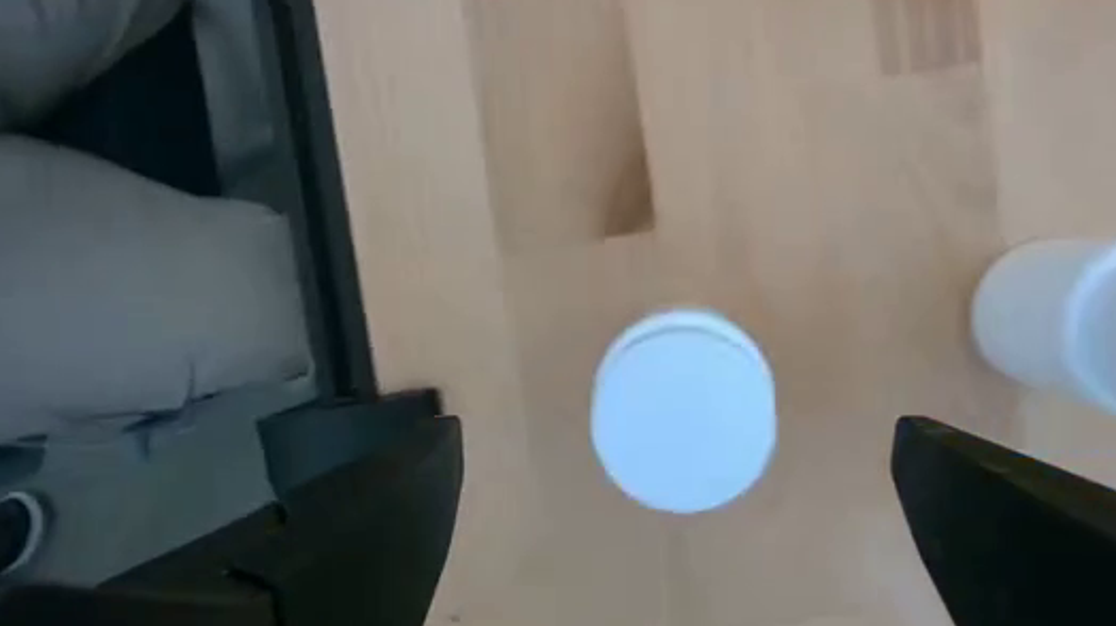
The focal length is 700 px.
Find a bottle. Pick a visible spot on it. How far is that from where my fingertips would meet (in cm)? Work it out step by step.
Where the fingertips would meet: at (675, 443), depth ≈ 10.9 cm
Bottle: at (684, 412), depth ≈ 13.0 cm
Forward = object depth - fingertip depth = 13.0 - 10.9 = 2.1 cm
Right of the fingertips ≈ 0.4 cm
Down from the fingertips ≈ -0.2 cm
Distance = √(forward² + right² + down²) = √(2.1² + 0.4² + (-0.2)²) = 2.1 cm
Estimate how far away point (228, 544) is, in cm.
6.5
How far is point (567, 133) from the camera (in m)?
0.198
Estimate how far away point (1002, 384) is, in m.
0.190
